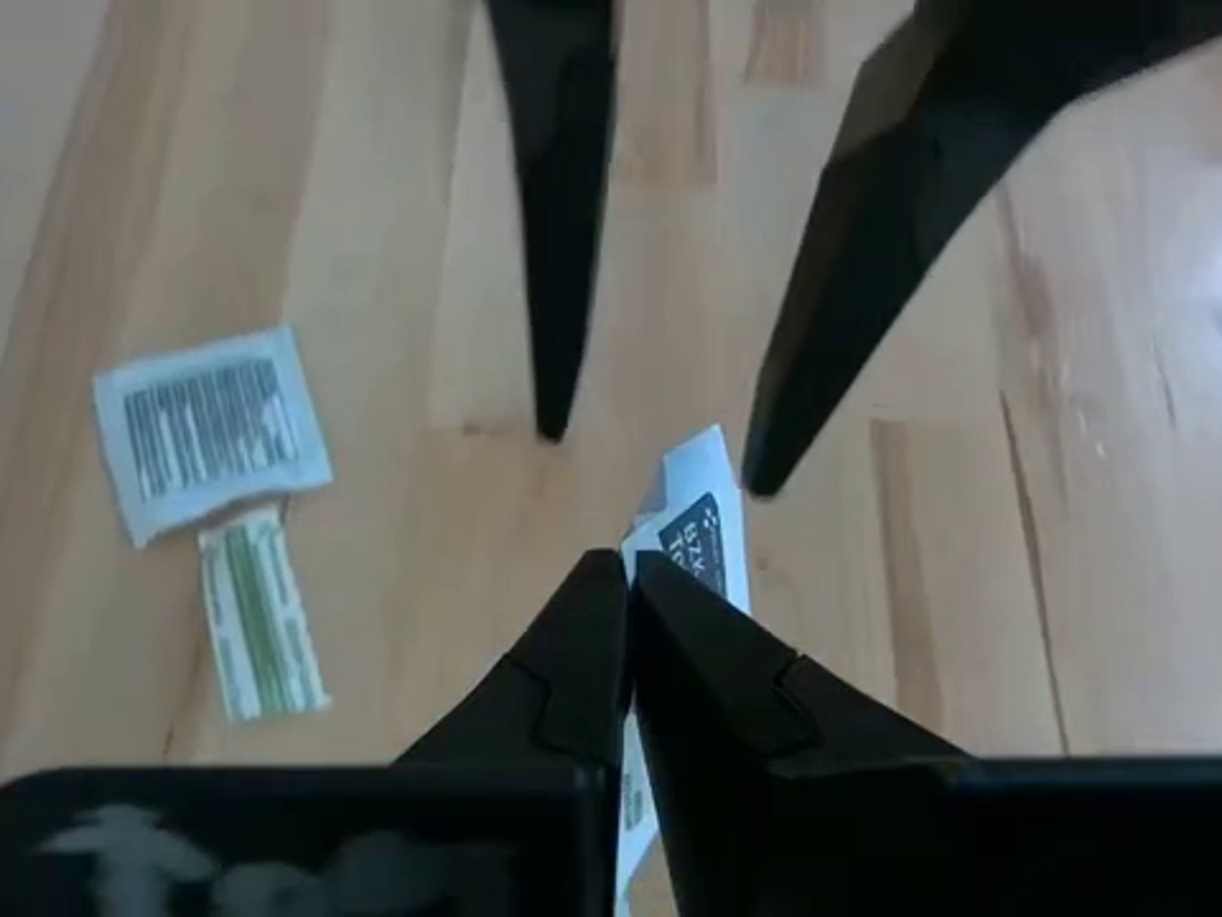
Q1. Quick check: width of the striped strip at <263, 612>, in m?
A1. 0.023 meters.

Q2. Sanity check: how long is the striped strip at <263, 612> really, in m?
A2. 0.053 meters.

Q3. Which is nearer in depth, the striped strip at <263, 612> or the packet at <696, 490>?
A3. The packet.

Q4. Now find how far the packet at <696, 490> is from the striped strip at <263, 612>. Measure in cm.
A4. 13.2 centimeters.

